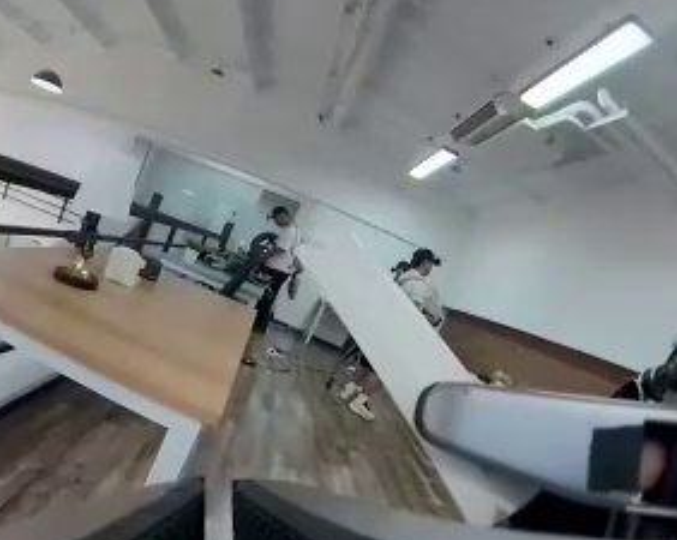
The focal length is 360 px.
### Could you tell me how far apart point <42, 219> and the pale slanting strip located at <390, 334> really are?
603 cm.

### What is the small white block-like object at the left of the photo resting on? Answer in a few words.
On the wooden tabletop

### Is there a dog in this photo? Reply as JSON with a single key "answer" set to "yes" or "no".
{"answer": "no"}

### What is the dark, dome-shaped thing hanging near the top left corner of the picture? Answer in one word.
Lamp

